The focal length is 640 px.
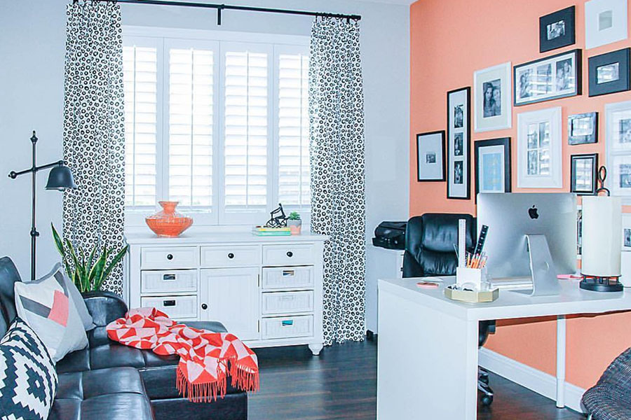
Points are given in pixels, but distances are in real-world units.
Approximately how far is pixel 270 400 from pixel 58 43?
10.2ft

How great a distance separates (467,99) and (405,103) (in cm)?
94

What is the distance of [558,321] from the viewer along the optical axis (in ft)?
12.4

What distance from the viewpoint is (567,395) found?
3762 millimetres

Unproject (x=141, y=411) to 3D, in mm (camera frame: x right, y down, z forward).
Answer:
(-653, 758, 2398)

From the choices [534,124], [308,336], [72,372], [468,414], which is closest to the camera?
[468,414]

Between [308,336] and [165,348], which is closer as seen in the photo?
[165,348]

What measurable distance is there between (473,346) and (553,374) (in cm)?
168

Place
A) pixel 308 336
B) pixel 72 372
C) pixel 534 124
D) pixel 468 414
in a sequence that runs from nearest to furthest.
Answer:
pixel 468 414 → pixel 72 372 → pixel 534 124 → pixel 308 336

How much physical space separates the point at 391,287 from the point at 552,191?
1.44 meters

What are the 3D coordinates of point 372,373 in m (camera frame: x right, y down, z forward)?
(0.40, 1.13, 4.43)

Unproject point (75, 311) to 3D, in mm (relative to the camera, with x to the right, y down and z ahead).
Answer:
(-1226, 517, 3268)

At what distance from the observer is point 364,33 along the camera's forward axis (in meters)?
5.54

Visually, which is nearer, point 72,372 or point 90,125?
point 72,372

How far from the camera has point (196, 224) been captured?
17.0 feet

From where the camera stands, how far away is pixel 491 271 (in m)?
2.95

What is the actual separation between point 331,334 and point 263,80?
7.10 feet

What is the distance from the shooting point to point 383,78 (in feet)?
18.4

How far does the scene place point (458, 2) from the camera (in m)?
4.94

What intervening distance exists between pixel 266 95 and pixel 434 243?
6.58 feet

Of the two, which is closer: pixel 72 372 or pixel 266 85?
pixel 72 372

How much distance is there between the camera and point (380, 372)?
10.5 ft

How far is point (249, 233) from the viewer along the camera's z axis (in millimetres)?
5137
